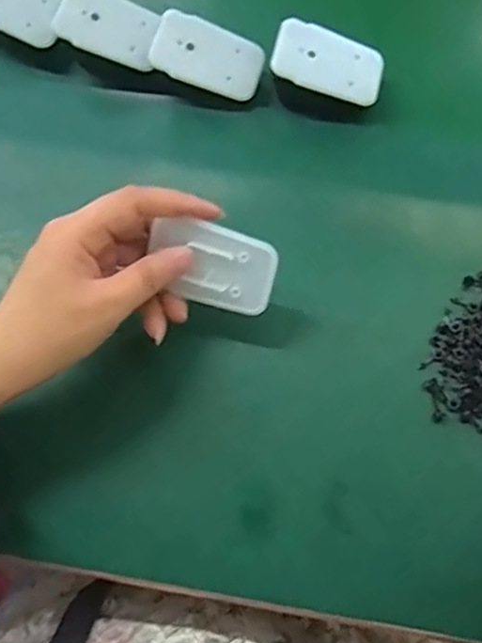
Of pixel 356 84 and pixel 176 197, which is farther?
pixel 356 84

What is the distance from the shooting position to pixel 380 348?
378mm

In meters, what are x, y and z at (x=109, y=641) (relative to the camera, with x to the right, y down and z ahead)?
(-0.074, 0.183, 0.388)

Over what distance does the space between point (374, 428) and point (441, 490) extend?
0.165ft

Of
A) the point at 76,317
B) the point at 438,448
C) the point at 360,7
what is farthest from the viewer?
the point at 360,7

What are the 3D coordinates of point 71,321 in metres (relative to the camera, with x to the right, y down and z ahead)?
(-0.078, 0.000, 0.319)

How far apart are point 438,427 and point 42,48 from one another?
364 millimetres

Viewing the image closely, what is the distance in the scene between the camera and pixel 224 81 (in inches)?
16.72

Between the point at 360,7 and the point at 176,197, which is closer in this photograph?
the point at 176,197

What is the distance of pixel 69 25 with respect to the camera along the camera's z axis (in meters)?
0.434

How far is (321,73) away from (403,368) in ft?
0.627

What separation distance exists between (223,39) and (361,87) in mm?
95

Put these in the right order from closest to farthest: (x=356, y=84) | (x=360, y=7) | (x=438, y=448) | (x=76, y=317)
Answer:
1. (x=76, y=317)
2. (x=438, y=448)
3. (x=356, y=84)
4. (x=360, y=7)

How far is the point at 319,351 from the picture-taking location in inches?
15.09

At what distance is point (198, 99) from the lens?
43.9cm

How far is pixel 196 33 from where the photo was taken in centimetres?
42.3

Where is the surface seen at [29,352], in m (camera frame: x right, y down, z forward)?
(-0.097, 0.014, 0.319)

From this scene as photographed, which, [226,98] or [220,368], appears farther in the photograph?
[226,98]

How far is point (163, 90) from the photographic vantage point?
1.452 ft

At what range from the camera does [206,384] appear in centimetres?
39.1

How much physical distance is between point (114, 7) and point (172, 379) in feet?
0.805

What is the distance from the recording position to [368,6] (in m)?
0.852

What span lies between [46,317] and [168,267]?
6.7cm
